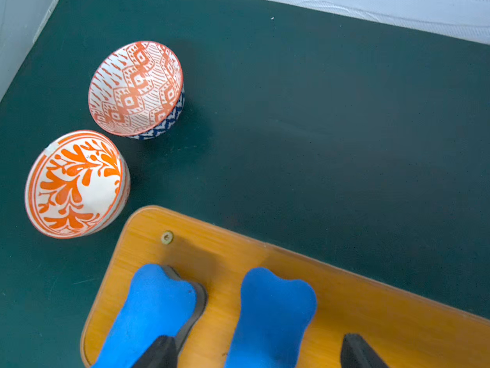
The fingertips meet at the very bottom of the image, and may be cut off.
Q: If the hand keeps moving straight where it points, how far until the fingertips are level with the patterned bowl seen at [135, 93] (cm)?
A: It's 31.3 centimetres.
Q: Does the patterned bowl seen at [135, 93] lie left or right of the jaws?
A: Left, as far as I can tell.
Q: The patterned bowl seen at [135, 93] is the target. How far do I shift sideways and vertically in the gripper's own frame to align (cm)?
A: It's 15.9 centimetres to the left and 5.6 centimetres up in the gripper's frame.
